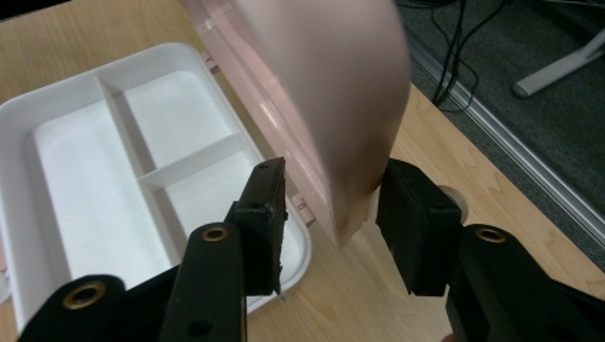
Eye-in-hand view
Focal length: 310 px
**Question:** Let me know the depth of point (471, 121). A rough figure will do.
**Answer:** Roughly 114 centimetres

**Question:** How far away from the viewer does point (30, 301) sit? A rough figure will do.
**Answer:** Roughly 17 centimetres

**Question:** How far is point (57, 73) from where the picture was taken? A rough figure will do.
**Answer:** Roughly 41 centimetres

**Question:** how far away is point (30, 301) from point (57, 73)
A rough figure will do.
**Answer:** Roughly 36 centimetres

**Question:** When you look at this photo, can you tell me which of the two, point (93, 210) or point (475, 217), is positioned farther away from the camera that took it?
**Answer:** Point (475, 217)

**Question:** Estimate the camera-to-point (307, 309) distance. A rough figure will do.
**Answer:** Roughly 29 centimetres

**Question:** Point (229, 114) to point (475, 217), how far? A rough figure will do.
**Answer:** Roughly 28 centimetres

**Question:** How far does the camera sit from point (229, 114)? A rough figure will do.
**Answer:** Roughly 24 centimetres

